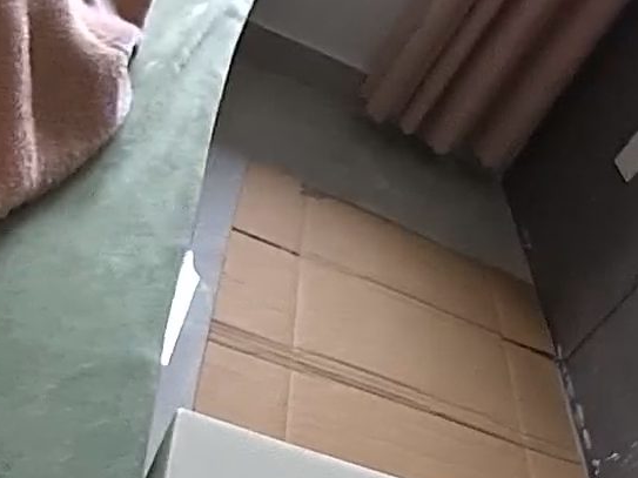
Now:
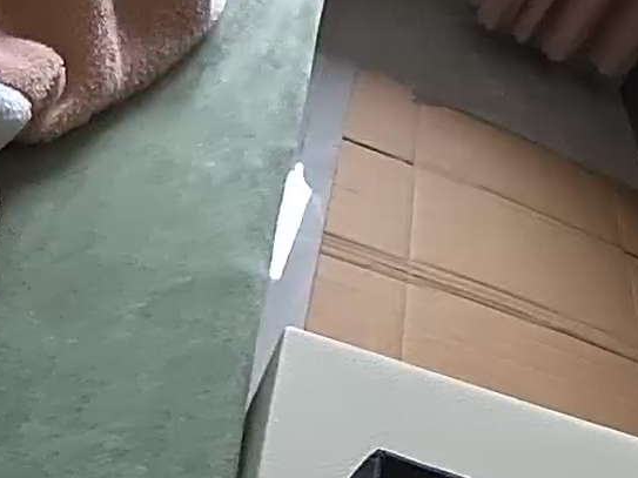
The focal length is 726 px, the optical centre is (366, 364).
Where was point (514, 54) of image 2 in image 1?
[400, 146]
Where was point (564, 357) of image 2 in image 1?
[443, 440]
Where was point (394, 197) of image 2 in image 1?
[280, 286]
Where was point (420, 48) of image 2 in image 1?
[309, 140]
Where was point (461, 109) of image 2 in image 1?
[347, 200]
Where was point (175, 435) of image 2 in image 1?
out of view
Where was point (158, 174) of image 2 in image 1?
[67, 268]
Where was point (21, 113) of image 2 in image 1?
out of view
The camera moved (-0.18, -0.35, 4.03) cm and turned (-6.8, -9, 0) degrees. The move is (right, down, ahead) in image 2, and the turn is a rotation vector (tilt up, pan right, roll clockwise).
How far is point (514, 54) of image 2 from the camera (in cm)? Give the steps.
Same point in image 1: (400, 146)
Lens distortion: too large to triangulate
Depth by eye: about 156.1 cm
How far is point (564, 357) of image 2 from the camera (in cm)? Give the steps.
Same point in image 1: (443, 440)
Lens distortion: small
With the camera's turn undone = (443, 440) rotated by (6.8, 9, 0) degrees = (561, 354)
Shift in x = 561 - 564 = -3 px, too small to triangulate
Depth by eye: about 102.6 cm
